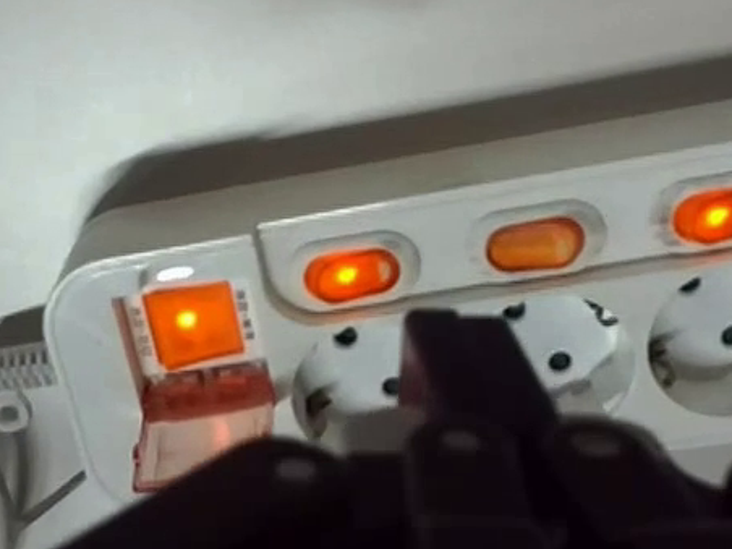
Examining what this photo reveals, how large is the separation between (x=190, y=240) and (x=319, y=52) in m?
0.059

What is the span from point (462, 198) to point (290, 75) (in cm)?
5.6

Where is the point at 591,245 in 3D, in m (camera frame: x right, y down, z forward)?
(0.051, -0.007, 0.278)

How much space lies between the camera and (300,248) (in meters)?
0.274

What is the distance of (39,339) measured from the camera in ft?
1.045

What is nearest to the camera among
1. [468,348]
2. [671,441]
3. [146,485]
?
[468,348]

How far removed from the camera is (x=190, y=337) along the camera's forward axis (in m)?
0.284

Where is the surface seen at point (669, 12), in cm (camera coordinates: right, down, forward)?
(7.2, -6.3, 29.3)

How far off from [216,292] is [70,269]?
0.035 m

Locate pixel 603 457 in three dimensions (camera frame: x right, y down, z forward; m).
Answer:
(0.025, 0.019, 0.129)

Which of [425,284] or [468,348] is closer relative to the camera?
[468,348]

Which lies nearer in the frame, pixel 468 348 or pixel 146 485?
pixel 468 348

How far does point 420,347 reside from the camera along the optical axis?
16.0 centimetres

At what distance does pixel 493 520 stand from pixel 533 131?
0.204 metres

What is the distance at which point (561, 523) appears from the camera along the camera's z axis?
4.77 inches

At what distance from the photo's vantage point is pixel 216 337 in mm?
285

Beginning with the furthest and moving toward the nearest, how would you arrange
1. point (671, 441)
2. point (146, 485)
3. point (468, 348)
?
point (671, 441) → point (146, 485) → point (468, 348)

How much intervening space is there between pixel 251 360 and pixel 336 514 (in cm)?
16.9

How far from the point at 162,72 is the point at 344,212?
0.202ft

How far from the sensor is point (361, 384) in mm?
293

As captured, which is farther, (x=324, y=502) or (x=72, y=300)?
(x=72, y=300)

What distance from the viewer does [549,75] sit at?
297 millimetres

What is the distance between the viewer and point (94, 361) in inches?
11.00
